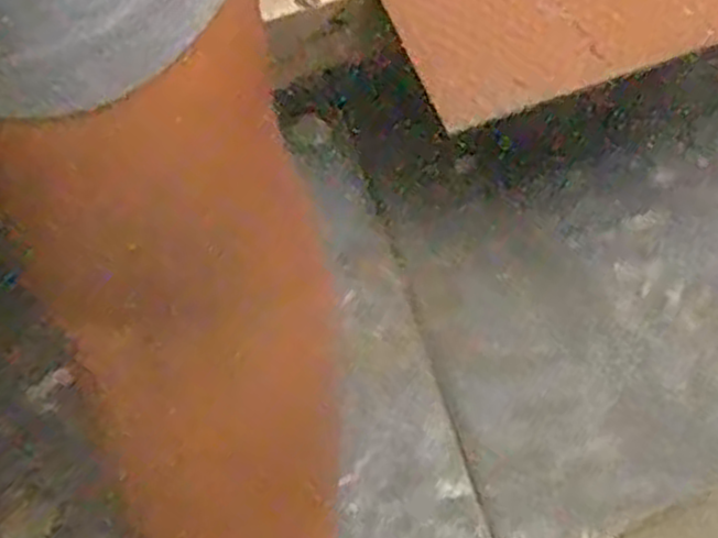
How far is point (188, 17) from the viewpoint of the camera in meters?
0.205

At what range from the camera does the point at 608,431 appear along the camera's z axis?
0.522 metres

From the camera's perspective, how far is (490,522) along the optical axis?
50.8 centimetres

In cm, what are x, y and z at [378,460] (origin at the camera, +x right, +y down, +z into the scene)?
(1.4, 11.0, 52.4)

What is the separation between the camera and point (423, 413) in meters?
0.539

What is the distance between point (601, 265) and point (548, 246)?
0.121ft

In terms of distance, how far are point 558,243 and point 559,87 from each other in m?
0.134

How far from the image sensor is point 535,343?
0.550 m

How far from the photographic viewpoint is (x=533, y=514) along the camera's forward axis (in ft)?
1.667

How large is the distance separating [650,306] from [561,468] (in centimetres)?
11.7

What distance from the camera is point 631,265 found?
554 millimetres

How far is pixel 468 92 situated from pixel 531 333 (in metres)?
0.172

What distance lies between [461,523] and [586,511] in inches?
2.85

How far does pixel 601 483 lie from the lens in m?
0.511

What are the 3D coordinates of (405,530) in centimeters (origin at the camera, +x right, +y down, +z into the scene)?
(2.9, 14.5, 50.5)

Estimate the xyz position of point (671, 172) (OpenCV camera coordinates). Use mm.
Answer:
(220, -68, 582)

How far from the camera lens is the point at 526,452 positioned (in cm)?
52.6
